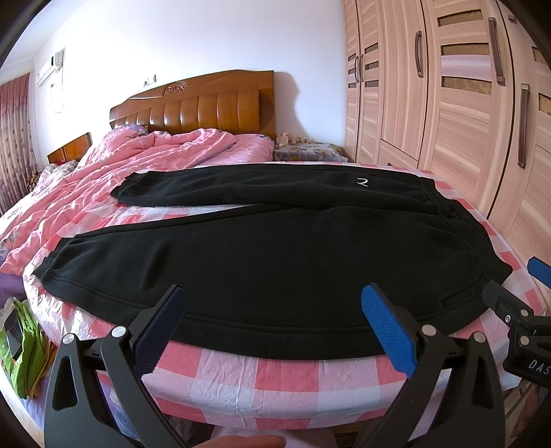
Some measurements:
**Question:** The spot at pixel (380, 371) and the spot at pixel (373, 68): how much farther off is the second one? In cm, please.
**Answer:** Behind the spot at pixel (380, 371), at a greater camera distance, sits the spot at pixel (373, 68), by 72.8 cm.

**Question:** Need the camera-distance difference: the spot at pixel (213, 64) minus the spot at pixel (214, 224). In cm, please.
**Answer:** From the camera, the spot at pixel (213, 64) is more distant than the spot at pixel (214, 224) by 106.5 cm.

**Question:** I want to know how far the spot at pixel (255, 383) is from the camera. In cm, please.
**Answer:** Looking through the camera, the spot at pixel (255, 383) is about 15.4 cm away.

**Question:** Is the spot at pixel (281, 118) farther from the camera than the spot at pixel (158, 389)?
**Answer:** Yep.

